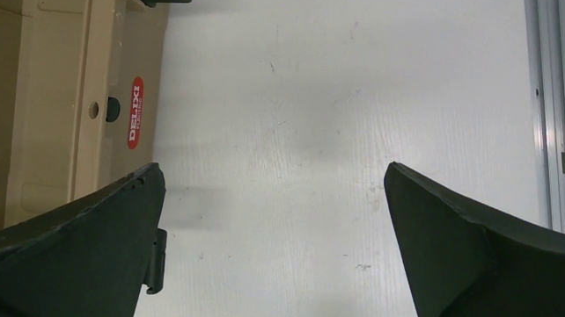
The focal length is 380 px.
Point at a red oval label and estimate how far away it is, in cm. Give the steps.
Position in the image: (136, 92)
Edge pixels: (133, 149), (138, 78)
Size in the image = √((138 − 133)² + (149 − 78)²) = 71 px
Real size ≈ 7.7 cm
Depth = focal length × real size ÷ size in the image = 380 × 7.7 ÷ 71 = 41.2 cm
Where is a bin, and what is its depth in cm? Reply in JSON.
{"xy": [33, 38], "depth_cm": 48.8}
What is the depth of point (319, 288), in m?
0.46
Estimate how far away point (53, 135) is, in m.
0.49
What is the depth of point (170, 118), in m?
0.47
